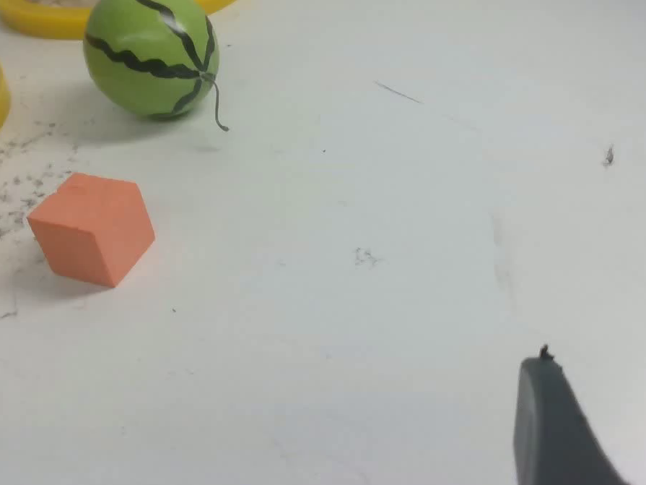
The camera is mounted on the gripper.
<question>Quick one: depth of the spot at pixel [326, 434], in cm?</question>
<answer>24.3 cm</answer>
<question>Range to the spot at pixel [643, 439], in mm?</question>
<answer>229 mm</answer>
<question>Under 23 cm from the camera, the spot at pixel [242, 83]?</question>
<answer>no</answer>
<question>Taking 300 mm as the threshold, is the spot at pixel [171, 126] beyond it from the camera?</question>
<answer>yes</answer>
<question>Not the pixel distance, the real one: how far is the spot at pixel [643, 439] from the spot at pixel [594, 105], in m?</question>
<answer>0.226 m</answer>
